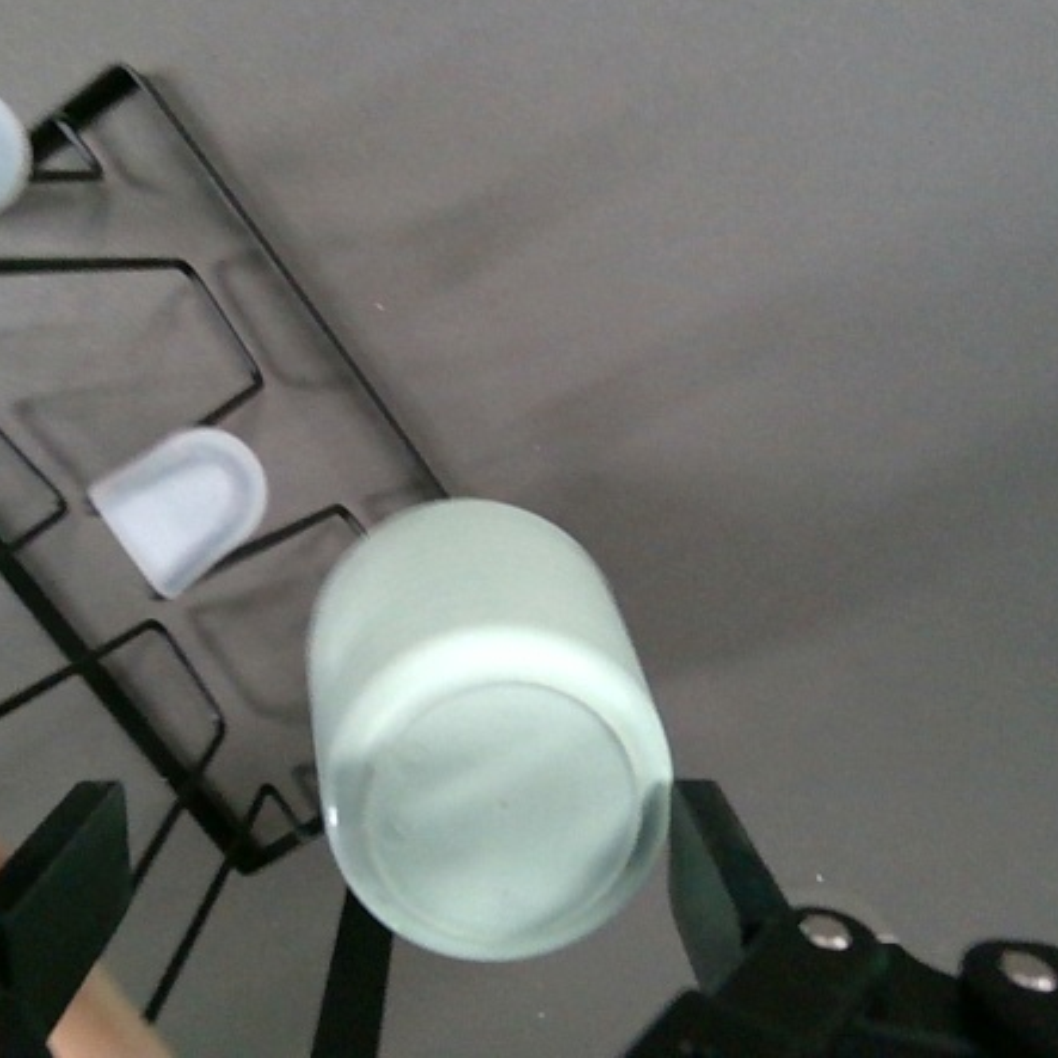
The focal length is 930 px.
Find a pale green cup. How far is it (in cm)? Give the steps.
Pixel: (488, 732)
Edges: (314, 751), (655, 709)
Size in the image = √((655 − 314)² + (751 − 709)²) = 344 px
Actual size ≈ 5.4 cm
Depth = focal length × actual size ÷ size in the image = 930 × 5.4 ÷ 344 = 14.6 cm
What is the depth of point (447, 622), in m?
0.15
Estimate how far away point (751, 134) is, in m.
0.28
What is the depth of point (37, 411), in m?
0.29
